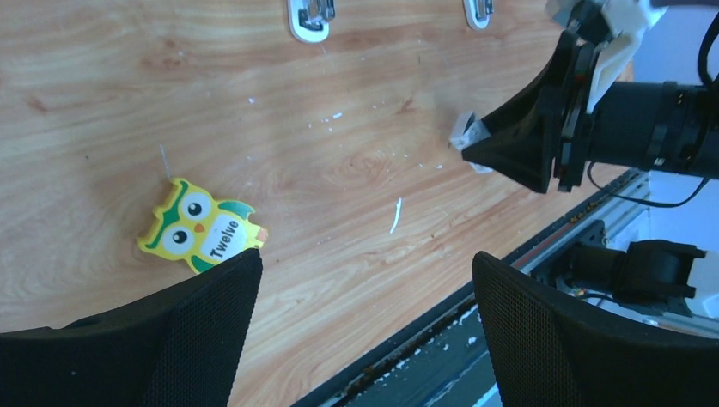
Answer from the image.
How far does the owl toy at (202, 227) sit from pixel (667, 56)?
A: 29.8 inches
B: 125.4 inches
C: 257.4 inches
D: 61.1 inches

A

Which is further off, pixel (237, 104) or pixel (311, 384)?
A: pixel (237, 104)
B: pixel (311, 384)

B

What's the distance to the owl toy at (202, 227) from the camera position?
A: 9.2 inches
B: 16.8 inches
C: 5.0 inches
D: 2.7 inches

A

